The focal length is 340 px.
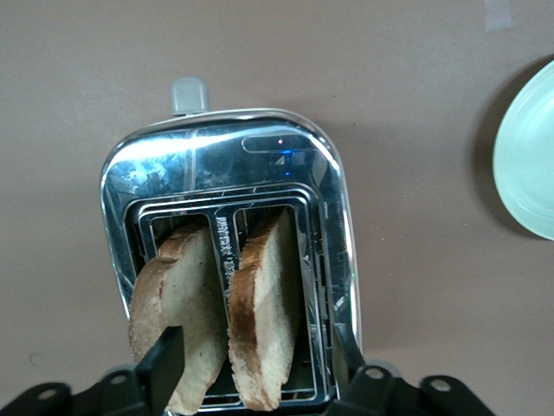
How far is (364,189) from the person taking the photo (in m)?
0.372

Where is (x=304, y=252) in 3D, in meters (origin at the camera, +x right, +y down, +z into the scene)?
(0.015, 0.025, 0.203)

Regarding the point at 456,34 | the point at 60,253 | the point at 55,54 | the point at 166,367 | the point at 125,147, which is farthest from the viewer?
the point at 60,253

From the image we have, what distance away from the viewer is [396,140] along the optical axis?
1.172 feet

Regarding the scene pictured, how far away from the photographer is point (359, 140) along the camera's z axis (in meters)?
0.359

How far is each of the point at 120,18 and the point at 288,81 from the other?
0.602 ft

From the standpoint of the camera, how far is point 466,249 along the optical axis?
1.257 ft

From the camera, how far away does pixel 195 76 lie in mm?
351

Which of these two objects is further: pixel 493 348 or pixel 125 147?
pixel 493 348

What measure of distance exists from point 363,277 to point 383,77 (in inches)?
8.79

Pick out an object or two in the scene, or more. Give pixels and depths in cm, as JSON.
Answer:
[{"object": "mint-green plate", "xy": [528, 165], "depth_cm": 34.7}, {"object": "silver toaster", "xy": [217, 147], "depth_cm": 18.7}]

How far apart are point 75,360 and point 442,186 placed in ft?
1.693

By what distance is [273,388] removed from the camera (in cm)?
19.1

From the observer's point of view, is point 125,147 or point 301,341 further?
point 301,341

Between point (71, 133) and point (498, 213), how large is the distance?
1.590 feet

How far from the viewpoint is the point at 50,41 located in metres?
0.349

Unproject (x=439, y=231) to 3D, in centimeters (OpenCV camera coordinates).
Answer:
(18.1, 2.3, 38.0)

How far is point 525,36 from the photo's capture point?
1.069ft
